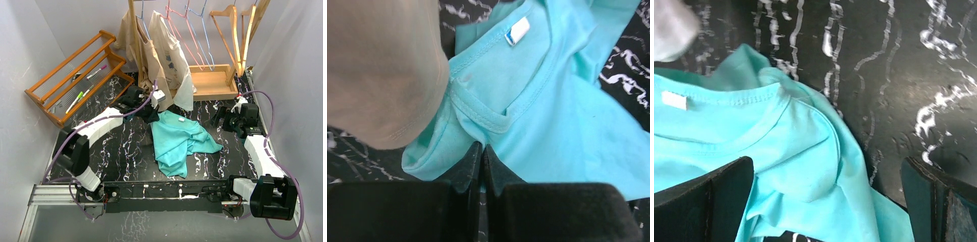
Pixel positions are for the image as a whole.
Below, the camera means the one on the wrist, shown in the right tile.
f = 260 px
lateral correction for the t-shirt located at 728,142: left
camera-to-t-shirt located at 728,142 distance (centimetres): 24.3
